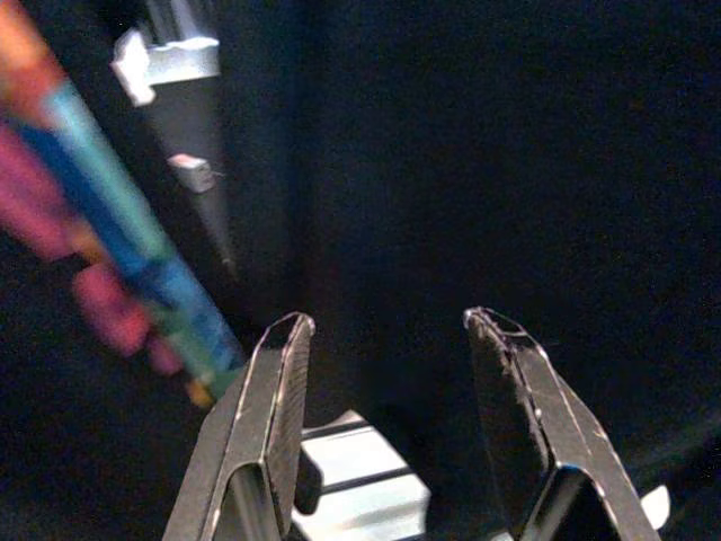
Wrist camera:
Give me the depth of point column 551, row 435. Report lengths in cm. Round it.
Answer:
7
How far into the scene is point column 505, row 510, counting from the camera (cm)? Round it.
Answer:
8
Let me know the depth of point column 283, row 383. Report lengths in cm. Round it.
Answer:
8
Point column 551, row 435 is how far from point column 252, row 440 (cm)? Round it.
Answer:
5
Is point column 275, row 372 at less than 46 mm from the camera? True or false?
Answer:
false
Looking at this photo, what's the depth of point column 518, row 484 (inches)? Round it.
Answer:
3
